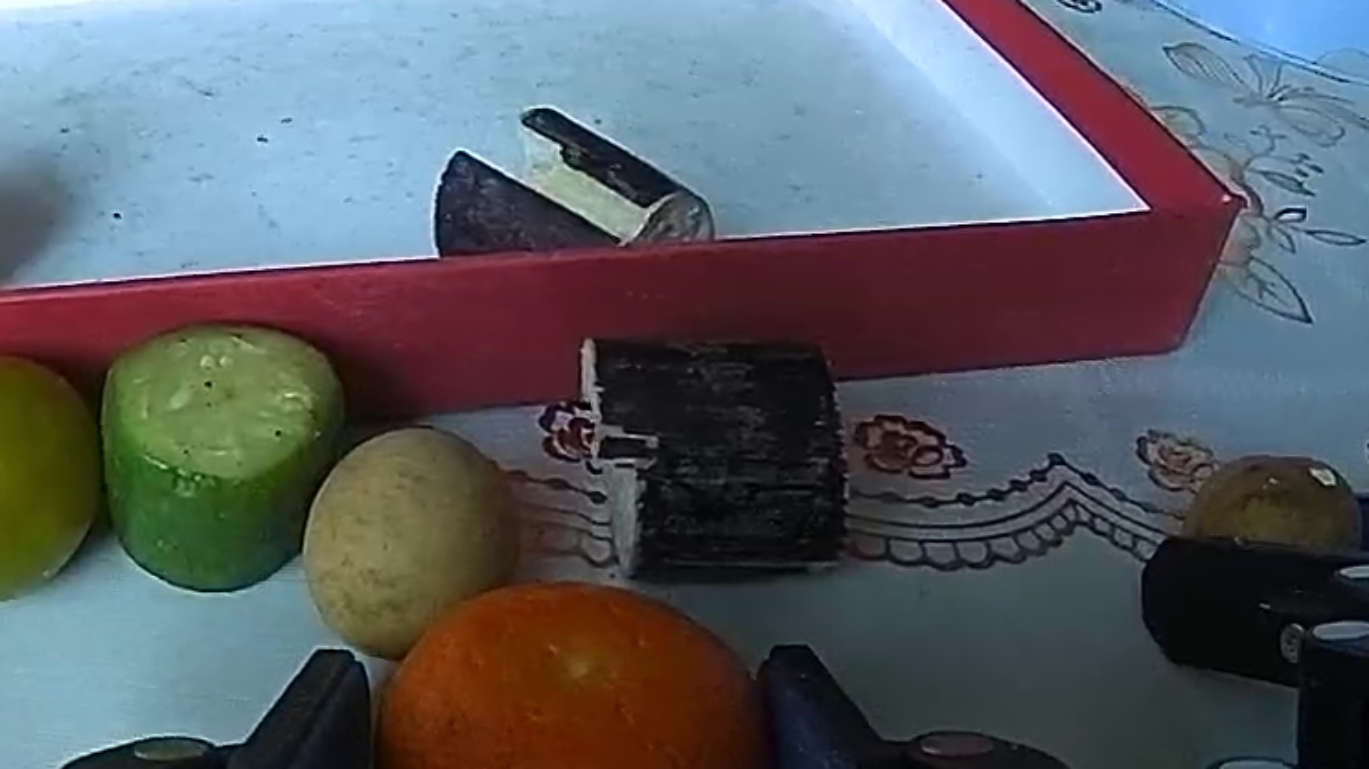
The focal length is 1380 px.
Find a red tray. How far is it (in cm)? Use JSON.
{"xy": [319, 317], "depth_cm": 19.8}
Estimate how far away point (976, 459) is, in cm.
22.3
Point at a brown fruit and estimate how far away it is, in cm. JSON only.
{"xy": [1276, 501], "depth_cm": 18.4}
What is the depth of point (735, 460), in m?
0.179
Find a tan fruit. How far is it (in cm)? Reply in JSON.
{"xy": [411, 538], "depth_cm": 17.1}
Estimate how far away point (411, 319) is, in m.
0.203
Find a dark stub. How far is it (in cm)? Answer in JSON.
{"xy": [724, 455], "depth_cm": 17.9}
